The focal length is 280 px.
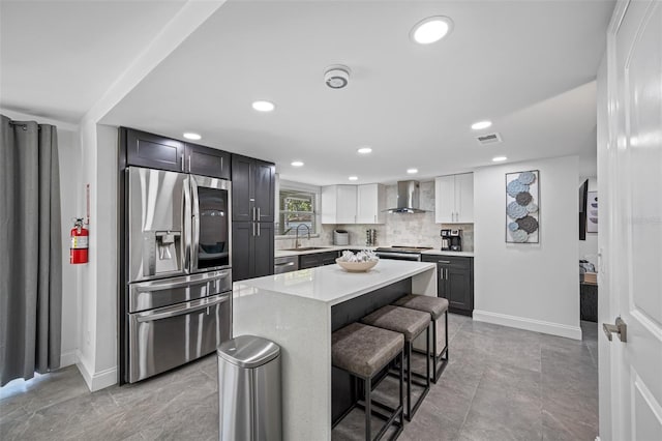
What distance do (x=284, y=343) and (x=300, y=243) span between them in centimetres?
391

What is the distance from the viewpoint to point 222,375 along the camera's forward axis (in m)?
1.56

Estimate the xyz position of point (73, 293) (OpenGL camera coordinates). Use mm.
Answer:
(-2560, -726, -2791)

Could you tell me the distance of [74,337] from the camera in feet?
9.20

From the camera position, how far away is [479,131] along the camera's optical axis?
2.54 m

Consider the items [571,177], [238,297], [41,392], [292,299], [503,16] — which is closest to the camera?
[503,16]

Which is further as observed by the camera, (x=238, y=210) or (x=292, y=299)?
(x=238, y=210)

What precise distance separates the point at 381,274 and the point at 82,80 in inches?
99.4

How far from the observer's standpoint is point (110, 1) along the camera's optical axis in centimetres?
124

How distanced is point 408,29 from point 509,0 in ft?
1.21

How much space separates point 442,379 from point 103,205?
3.28 m

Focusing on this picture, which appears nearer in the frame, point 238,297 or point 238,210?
point 238,297

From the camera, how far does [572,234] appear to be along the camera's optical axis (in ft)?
11.1

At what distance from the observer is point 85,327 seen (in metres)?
2.63

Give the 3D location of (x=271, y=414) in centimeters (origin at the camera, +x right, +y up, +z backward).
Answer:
(-33, -108, -156)

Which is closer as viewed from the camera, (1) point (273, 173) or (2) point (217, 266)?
(2) point (217, 266)

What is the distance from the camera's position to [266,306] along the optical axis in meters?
1.75

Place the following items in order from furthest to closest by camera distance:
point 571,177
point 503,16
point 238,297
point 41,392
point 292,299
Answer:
point 571,177
point 41,392
point 238,297
point 292,299
point 503,16

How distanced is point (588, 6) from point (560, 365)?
3.04 meters

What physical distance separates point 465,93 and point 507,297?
316cm

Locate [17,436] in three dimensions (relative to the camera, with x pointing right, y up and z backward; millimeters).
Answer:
(-2050, -1409, -1830)

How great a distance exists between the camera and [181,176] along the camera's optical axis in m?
2.71

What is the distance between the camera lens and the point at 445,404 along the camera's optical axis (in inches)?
83.9
